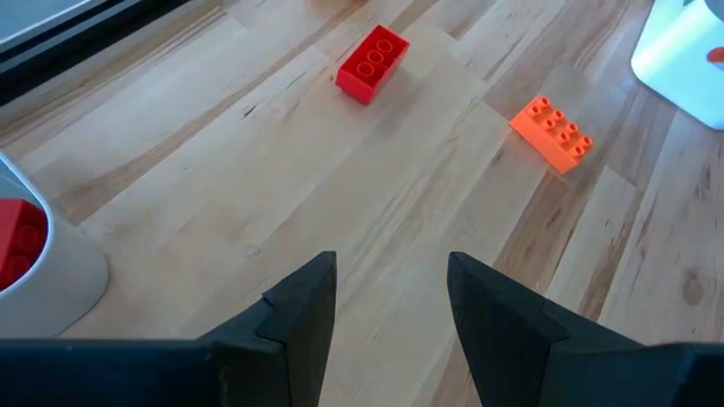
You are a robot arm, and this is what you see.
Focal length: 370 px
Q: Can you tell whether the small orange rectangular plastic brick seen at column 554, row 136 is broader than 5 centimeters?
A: No.
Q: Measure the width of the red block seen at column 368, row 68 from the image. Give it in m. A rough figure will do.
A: Probably around 0.03 meters.
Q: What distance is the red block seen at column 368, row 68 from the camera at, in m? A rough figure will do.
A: Depth: 0.29 meters.
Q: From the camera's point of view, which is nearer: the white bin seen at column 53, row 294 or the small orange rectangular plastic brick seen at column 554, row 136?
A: The white bin is closest.
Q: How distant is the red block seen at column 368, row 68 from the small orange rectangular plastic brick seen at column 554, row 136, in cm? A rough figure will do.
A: Straight line: 17 centimeters.
